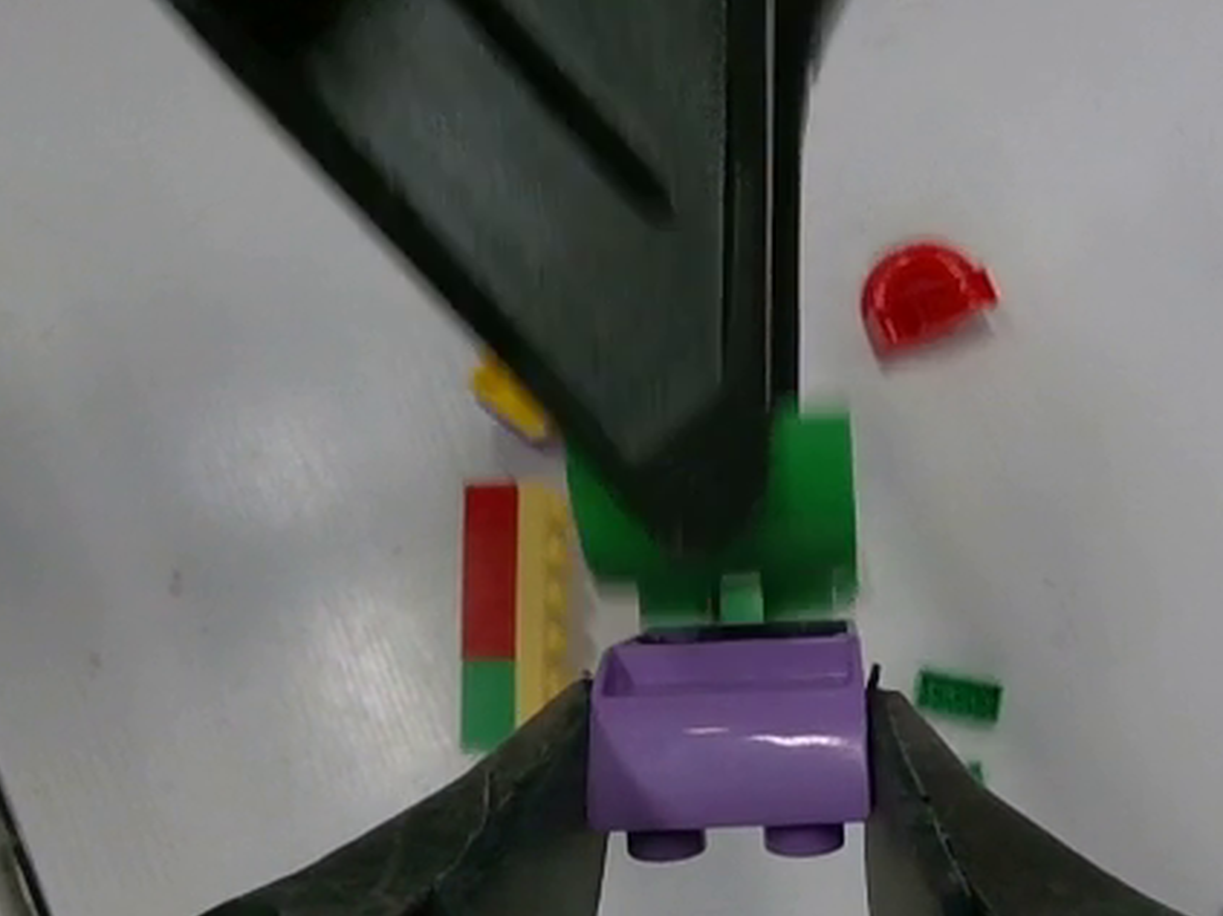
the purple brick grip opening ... 31 mm
